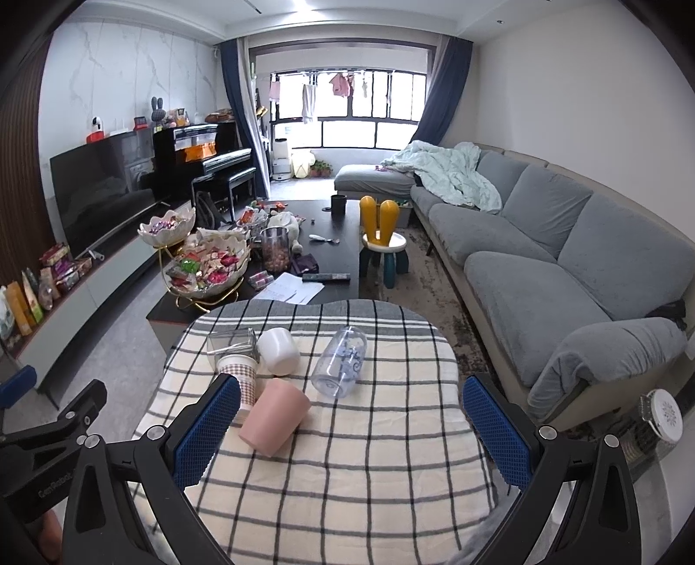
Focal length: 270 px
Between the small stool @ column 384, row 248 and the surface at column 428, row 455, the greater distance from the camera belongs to the small stool @ column 384, row 248.
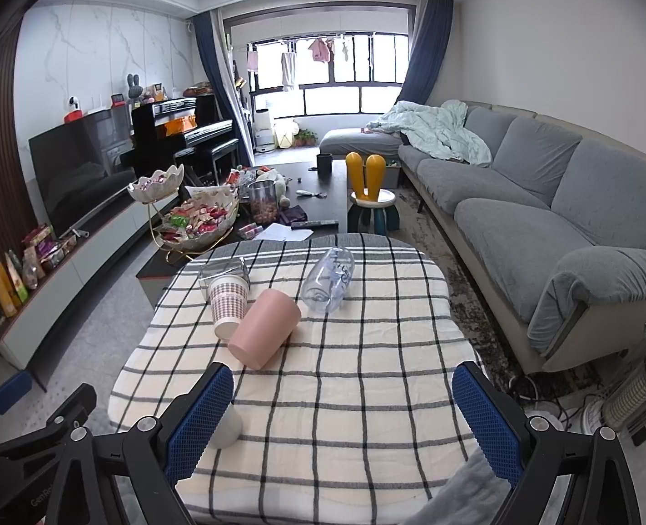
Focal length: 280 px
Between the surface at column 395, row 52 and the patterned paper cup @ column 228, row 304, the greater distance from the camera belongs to the surface at column 395, row 52.
